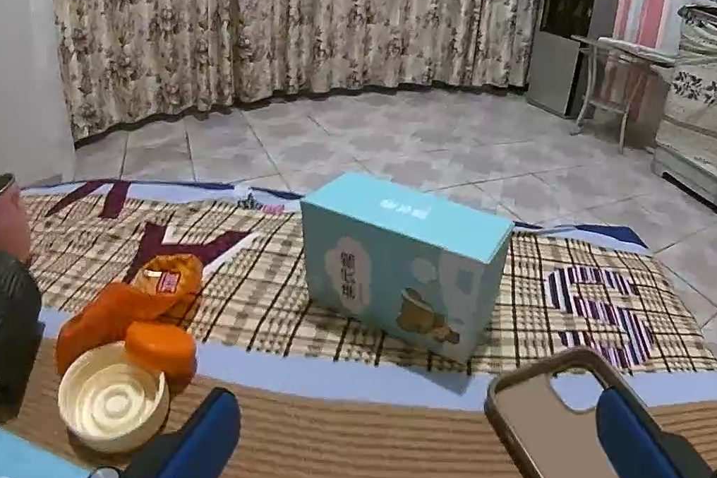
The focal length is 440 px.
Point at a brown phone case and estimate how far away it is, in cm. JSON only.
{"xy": [563, 475], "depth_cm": 17.6}
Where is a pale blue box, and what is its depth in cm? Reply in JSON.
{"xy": [406, 263], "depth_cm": 21.8}
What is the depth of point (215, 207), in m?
0.341
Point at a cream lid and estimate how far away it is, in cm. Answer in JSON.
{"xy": [110, 404], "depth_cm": 17.2}
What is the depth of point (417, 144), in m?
1.830
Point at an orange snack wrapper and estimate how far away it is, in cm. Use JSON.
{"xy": [131, 308], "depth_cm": 19.5}
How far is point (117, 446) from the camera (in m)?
0.153
